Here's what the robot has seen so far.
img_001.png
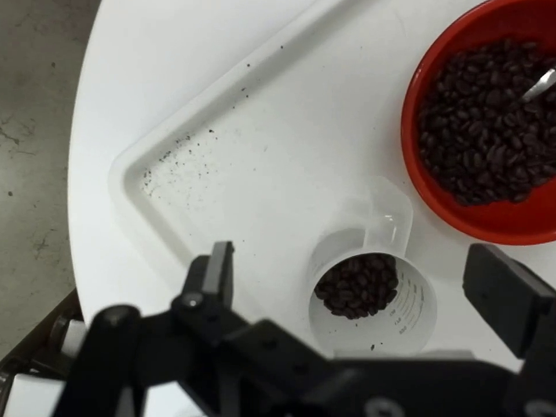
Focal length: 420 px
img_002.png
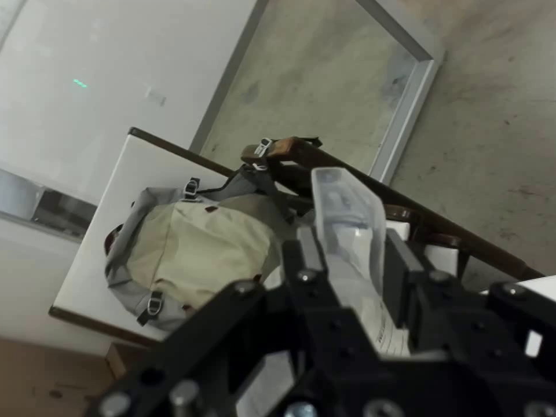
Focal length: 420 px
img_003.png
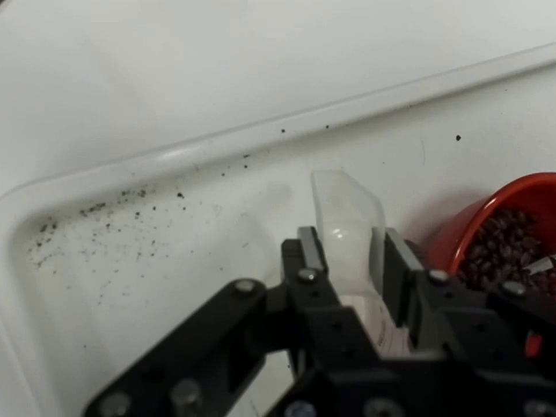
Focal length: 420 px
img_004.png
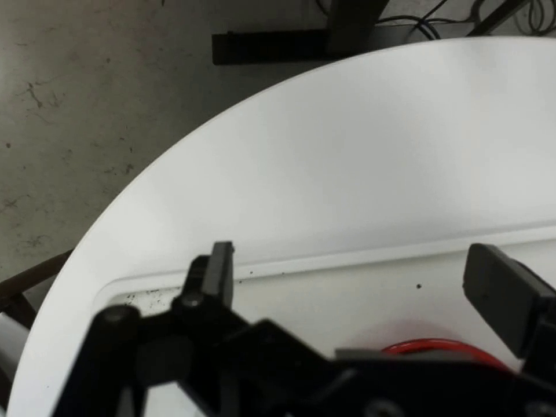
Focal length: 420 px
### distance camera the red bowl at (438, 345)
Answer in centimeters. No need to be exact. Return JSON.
{"value_cm": 33}

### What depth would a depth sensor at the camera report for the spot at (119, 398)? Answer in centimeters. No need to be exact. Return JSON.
{"value_cm": 8}

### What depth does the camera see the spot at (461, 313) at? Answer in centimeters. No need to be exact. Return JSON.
{"value_cm": 38}

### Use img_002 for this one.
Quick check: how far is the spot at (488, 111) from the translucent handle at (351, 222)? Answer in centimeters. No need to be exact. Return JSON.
{"value_cm": 148}

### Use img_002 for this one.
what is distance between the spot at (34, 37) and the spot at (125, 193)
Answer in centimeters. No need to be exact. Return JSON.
{"value_cm": 49}

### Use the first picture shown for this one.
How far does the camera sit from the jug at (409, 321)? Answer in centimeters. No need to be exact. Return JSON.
{"value_cm": 32}

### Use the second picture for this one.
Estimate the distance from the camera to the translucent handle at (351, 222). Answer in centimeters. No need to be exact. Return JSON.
{"value_cm": 17}

